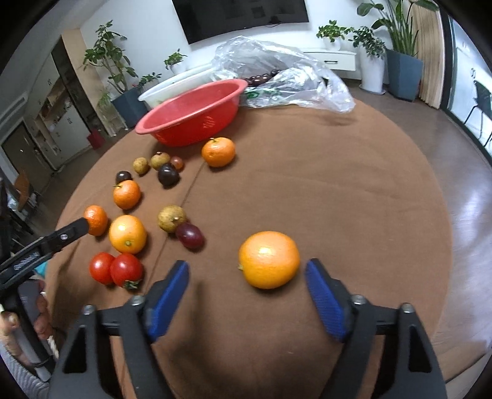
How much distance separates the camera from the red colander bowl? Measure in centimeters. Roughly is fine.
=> Close to 21 cm.
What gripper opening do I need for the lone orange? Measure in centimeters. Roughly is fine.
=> Something like 4 cm.
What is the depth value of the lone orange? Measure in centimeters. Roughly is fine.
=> Its depth is about 10 cm.
